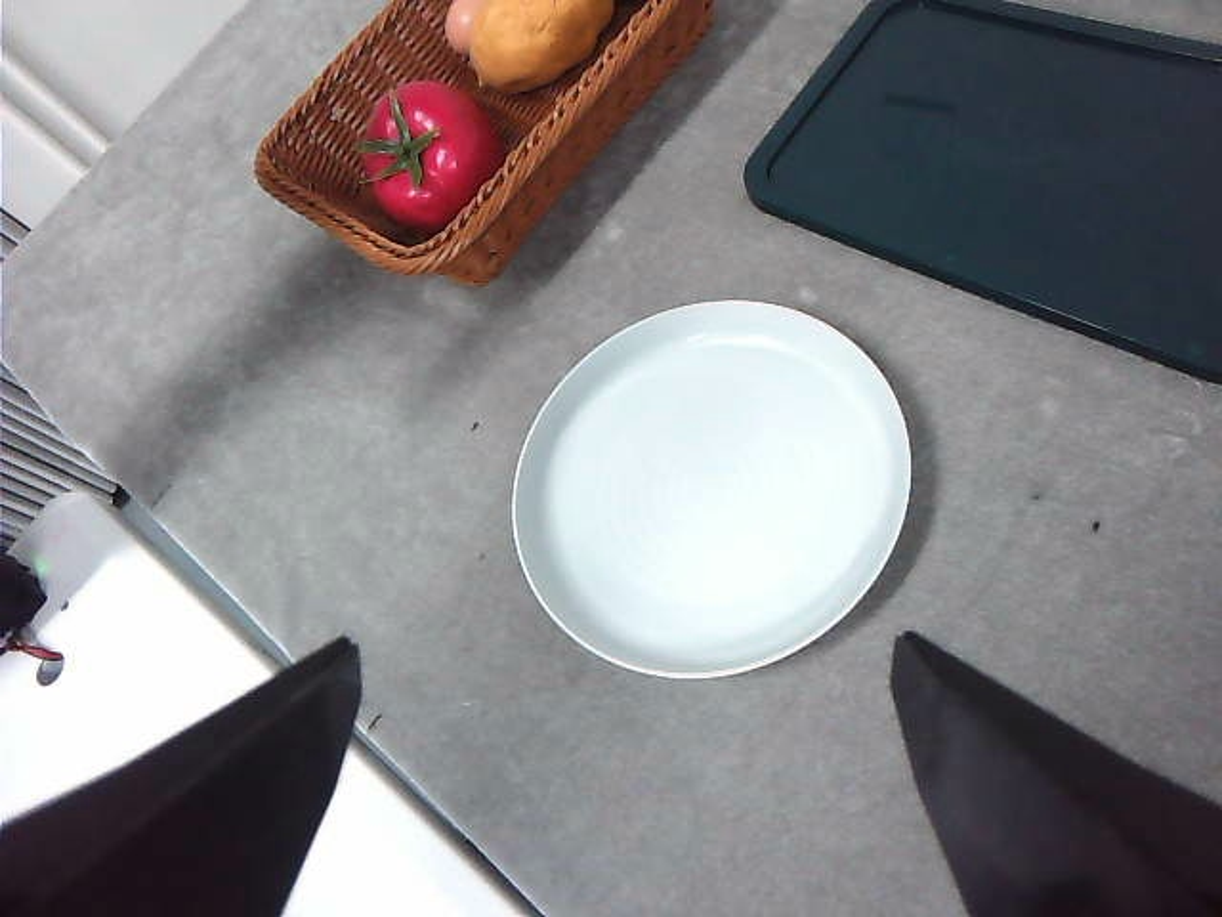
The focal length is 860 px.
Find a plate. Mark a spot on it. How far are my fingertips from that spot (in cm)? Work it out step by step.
Where the fingertips would meet: pixel (633, 662), depth ≈ 12.3 cm
Plate: pixel (711, 488), depth ≈ 40.2 cm
Forward = object depth − fingertip depth = 40.2 − 12.3 = 27.9 cm
Right of the fingertips ≈ 3.9 cm
Down from the fingertips ≈ -1.5 cm
Distance = √(forward² + right² + down²) = √(27.9² + 3.9² + (-1.5)²) = 28.2 cm
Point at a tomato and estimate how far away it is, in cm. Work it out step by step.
Location: (428, 153)
Edges: (376, 203), (470, 98)
Apparent span = √((470 − 376)² + (203 − 98)²) = 141 px
Real span ≈ 8.3 cm
Depth = focal length × real span / apparent span = 860 × 8.3 / 141 = 50.6 cm
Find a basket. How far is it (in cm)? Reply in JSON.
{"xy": [506, 180], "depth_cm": 45.0}
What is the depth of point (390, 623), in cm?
43.4
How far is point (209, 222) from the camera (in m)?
0.632
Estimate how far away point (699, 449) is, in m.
0.413
